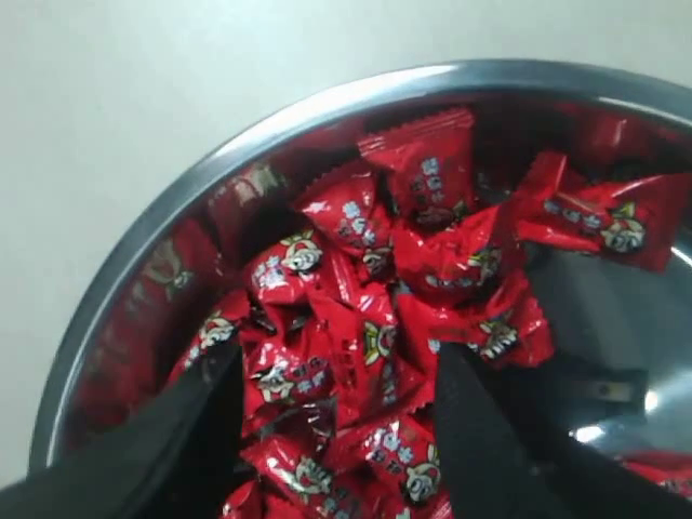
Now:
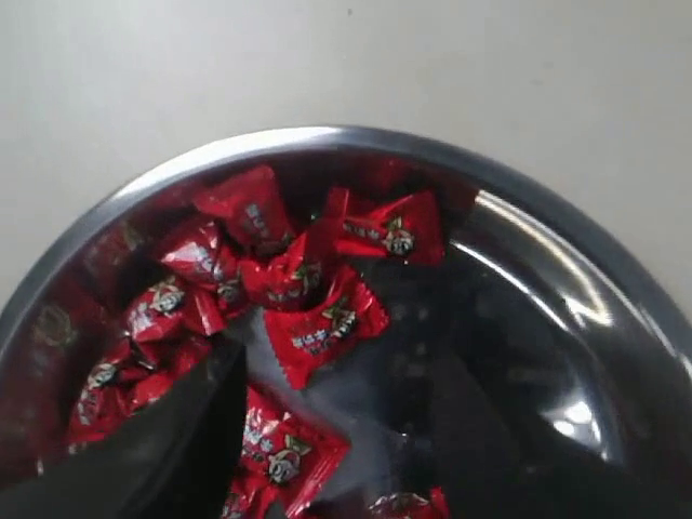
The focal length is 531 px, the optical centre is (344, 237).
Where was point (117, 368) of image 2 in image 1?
[234, 326]
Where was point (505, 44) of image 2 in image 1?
out of view
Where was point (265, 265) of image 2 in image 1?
[428, 239]
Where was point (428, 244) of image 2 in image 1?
[658, 244]
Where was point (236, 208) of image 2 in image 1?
[410, 160]
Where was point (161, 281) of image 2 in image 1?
[296, 234]
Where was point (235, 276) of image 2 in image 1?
[387, 244]
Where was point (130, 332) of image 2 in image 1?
[255, 288]
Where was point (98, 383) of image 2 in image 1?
[213, 341]
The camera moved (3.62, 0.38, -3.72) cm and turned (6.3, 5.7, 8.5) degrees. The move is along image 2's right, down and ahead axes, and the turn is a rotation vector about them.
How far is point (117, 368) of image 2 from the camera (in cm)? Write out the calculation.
Match in image 1: (234, 326)
Lens distortion: small
Corrected for the turn = (234, 326) rotated by (-6.3, -5.7, -8.5) degrees = (194, 411)
Shift in x = 194 - 117 = 77 px
Pixels from centre = 194 - 344 = -150 px
Depth = (focal length × move right - pixels from centre × move ahead) / shift = (531 × 3.62 - (-150) × (-3.72)) / 77 = (1922.22 - 558) / 77 = 1364.22 / 77 = 17.7 cm
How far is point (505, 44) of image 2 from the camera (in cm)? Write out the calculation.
Match in image 1: out of view, so can't triangulate
Depth by eye ≈ 19.5 cm
